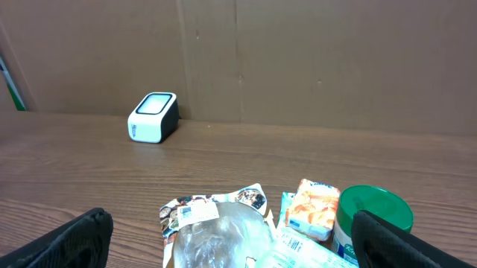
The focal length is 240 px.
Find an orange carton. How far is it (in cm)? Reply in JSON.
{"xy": [313, 208], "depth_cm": 28.6}
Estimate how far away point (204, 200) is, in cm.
32.4
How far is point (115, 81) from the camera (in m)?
0.732
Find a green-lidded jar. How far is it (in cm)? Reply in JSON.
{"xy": [384, 199], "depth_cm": 24.5}
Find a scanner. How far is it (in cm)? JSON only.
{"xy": [153, 117], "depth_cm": 55.9}
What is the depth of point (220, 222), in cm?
28.7
